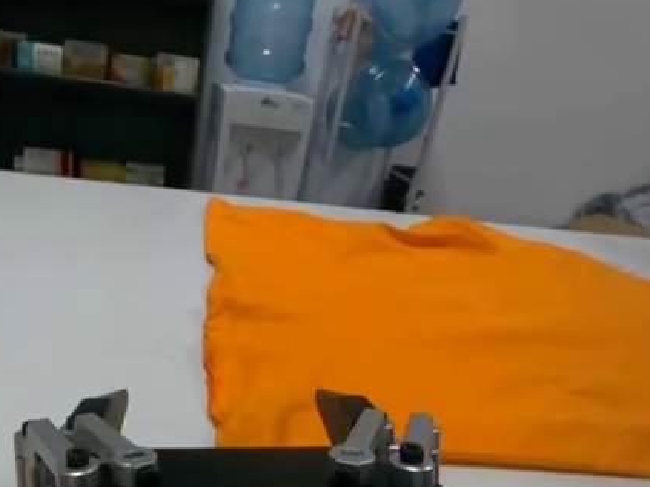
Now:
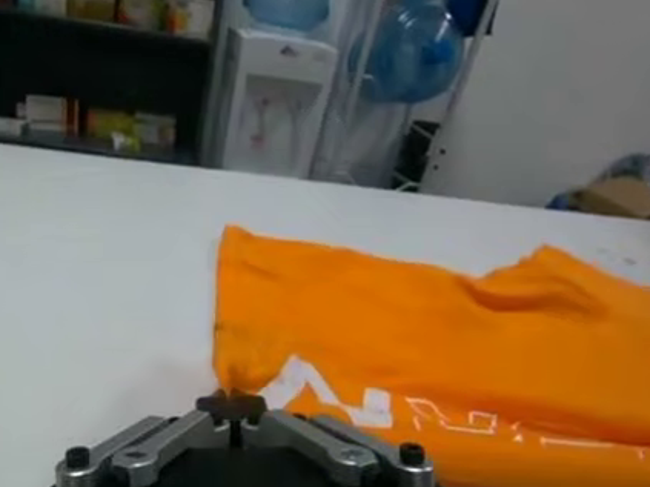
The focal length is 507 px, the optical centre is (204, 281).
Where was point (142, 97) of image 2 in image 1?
[133, 149]
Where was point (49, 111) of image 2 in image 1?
[45, 163]
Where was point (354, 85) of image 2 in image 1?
[332, 132]
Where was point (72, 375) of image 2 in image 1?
[53, 338]
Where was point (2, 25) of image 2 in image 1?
[1, 85]
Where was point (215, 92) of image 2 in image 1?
[202, 142]
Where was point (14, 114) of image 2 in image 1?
[12, 166]
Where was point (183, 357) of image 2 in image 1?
[155, 327]
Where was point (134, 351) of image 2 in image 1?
[110, 322]
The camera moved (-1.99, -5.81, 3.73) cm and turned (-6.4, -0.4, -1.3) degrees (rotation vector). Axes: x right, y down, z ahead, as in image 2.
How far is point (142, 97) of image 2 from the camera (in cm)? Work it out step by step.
Match in image 1: (133, 149)
Lens distortion: small
With the camera's turn undone = (133, 149) rotated by (6.4, 0.4, 1.3) degrees = (138, 85)
Parallax in y = 85 - 97 = -12 px
Pixels from centre = 85 - 281 = -196 px
Depth = (focal length · move down - pixels from centre · move ahead) / parallax = (507 · (-5.81) - (-196) · 3.73) / (-12) = (-2945.67 - (-731.08)) / (-12) = -2214.59 / (-12) = 184.5 cm
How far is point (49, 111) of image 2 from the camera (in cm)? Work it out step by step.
Match in image 1: (45, 163)
Lens distortion: small
With the camera's turn undone = (45, 163) rotated by (6.4, 0.4, 1.3) degrees = (47, 98)
Parallax in y = 98 - 111 = -13 px
Pixels from centre = 98 - 281 = -183 px
Depth = (focal length · move down - pixels from centre · move ahead) / parallax = (507 · (-5.81) - (-183) · 3.73) / (-13) = (-2945.67 - (-682.59)) / (-13) = -2263.08 / (-13) = 174.1 cm
